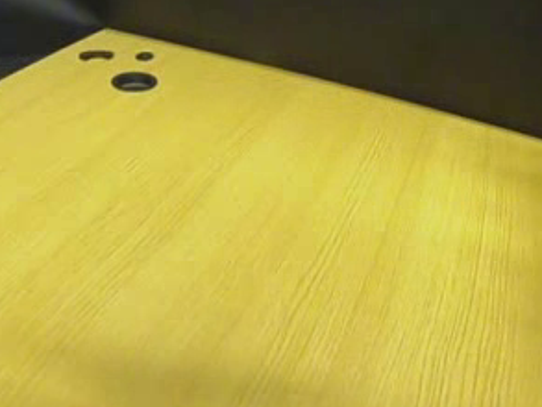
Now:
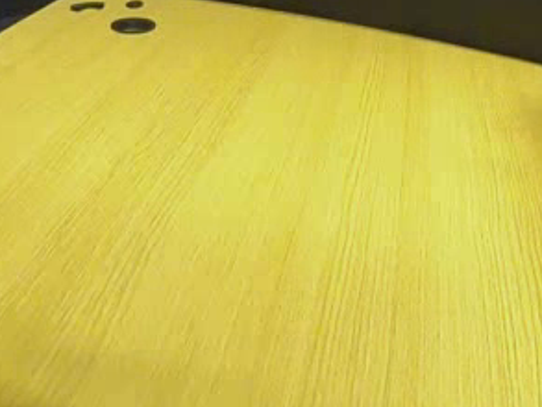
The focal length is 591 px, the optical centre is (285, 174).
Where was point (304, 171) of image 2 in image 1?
[253, 267]
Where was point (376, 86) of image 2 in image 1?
[370, 166]
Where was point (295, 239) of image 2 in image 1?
[214, 348]
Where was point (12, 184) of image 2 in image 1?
out of view
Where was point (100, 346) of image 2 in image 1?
out of view
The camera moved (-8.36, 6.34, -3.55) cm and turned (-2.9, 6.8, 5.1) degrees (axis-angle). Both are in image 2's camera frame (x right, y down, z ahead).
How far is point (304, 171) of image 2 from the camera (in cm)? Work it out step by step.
In image 1: (253, 267)
Lens distortion: too large to triangulate
Depth by eye ≈ 46.7 cm
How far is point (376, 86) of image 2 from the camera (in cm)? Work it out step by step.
In image 1: (370, 166)
Lens distortion: too large to triangulate
Depth by eye ≈ 61.5 cm
